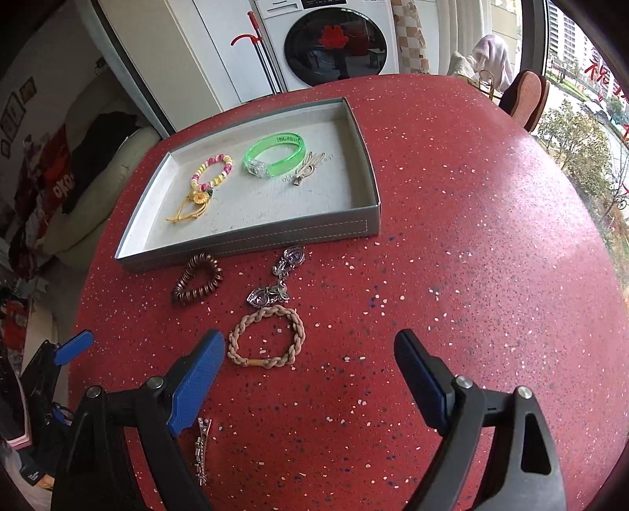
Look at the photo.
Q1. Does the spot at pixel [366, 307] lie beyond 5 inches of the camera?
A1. Yep

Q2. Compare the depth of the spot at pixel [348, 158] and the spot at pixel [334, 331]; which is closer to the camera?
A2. The spot at pixel [334, 331]

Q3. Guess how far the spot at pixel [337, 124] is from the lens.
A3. Around 10.9 inches

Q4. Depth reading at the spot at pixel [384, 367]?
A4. Around 5.7 inches

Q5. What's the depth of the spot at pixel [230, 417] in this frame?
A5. Around 5.9 inches

